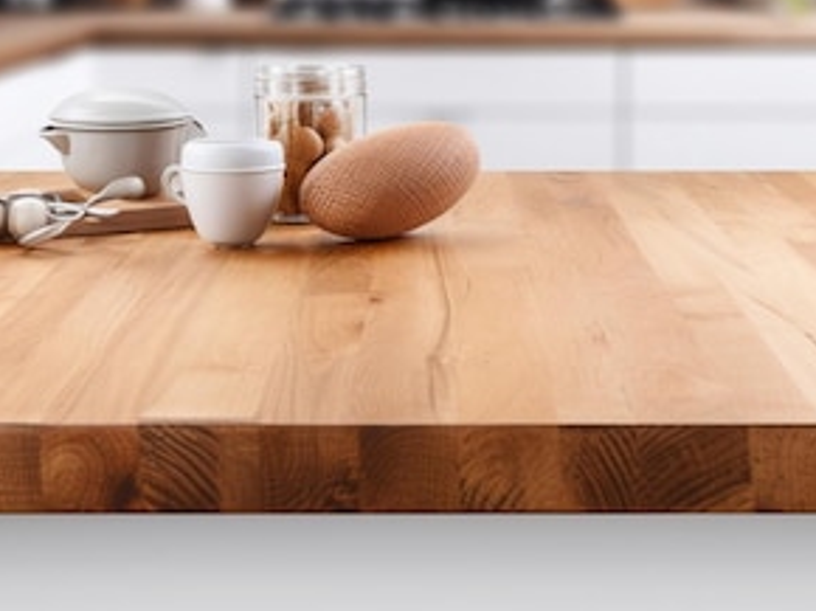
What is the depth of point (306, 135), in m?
1.56
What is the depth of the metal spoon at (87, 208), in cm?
149.0
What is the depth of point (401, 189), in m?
1.42
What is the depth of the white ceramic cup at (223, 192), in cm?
140.7
